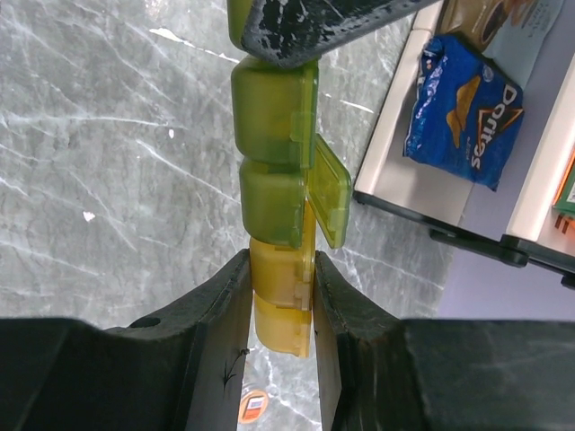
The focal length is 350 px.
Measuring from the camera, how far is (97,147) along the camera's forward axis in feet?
1.006

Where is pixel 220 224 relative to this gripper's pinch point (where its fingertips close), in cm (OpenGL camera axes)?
(-7.6, 0.6, -24.3)

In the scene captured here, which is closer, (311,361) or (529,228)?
(529,228)

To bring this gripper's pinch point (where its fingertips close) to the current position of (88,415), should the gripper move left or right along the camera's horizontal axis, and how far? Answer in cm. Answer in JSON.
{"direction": "left", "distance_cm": 1.6}

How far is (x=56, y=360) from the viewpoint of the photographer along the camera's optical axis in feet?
0.104

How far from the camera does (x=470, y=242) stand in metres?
0.420

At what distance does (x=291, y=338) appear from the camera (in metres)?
0.142

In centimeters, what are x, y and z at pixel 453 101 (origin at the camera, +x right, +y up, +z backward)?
(21.4, 15.0, -47.2)

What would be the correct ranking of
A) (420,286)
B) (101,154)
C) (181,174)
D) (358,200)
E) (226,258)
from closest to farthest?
(101,154) → (181,174) → (226,258) → (358,200) → (420,286)

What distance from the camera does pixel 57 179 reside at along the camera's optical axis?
0.296 meters

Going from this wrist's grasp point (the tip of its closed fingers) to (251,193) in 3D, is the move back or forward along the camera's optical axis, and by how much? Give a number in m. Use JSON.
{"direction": "back", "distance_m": 0.041}

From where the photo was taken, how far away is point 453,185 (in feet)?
1.910

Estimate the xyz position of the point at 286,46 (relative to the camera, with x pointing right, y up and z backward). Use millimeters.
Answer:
(-2, 39, -82)

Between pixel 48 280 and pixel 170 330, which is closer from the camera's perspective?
pixel 170 330

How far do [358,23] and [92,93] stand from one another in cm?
29.4

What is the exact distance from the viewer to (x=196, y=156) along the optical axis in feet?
1.176

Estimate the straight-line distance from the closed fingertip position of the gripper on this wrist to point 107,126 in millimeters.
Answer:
243

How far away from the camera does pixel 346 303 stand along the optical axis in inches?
3.50

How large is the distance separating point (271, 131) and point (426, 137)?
0.395 metres

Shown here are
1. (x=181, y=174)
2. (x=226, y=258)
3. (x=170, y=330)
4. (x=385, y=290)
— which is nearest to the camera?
(x=170, y=330)

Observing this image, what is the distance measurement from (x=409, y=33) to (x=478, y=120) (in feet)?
0.566

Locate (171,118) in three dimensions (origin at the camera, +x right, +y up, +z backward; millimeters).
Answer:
(-117, 91, -335)

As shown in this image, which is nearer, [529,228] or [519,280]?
[529,228]

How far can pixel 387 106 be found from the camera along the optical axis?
0.475 metres

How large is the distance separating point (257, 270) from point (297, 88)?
6.6cm

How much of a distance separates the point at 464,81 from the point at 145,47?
0.395 metres

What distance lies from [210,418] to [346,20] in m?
0.091
